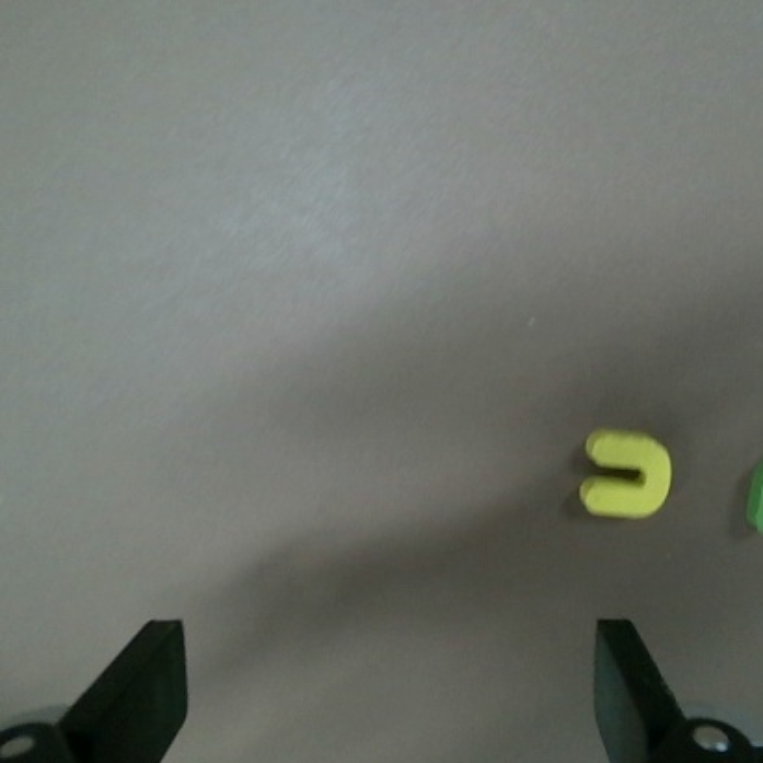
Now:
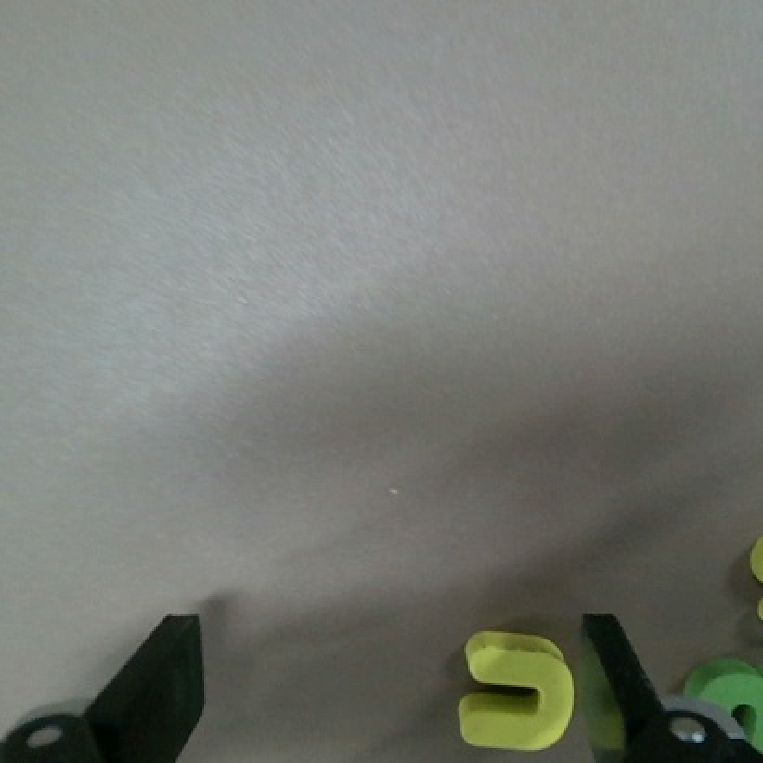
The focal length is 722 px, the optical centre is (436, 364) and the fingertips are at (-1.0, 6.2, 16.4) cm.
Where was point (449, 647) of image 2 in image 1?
[571, 444]
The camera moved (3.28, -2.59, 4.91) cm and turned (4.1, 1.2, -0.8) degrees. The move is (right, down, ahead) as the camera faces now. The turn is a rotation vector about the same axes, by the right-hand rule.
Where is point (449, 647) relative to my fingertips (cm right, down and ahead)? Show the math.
In image 1: (571, 444)
Lens distortion: small
With the camera's turn undone = (571, 444) rotated by (-4.1, -1.2, 0.8) degrees = (555, 498)
Parallax in y = 498 - 647 = -149 px
Pixels from centre = 498 - 364 = 134 px
Depth = (focal length · move down - pixels from centre · move ahead) / parallax = (722 · (-2.59) - 134 · 4.91) / (-149) = (-1869.98 - 657.94) / (-149) = -2527.92 / (-149) = 17.0 cm
Right of the camera = (x - centre x) · depth / focal length = (449 - 436) · 17.0 / 722 = 0.3 cm
Down from the camera = (y - centre y) · depth / focal length = (647 - 364) · 17.0 / 722 = 6.7 cm
From the fingertips = (right, down, depth) - fingertips = (0.3, 6.7, 17.0) - (-1.0, 6.2, 16.4) = (1.3, 0.5, 0.6) cm
Between the fingers? maybe
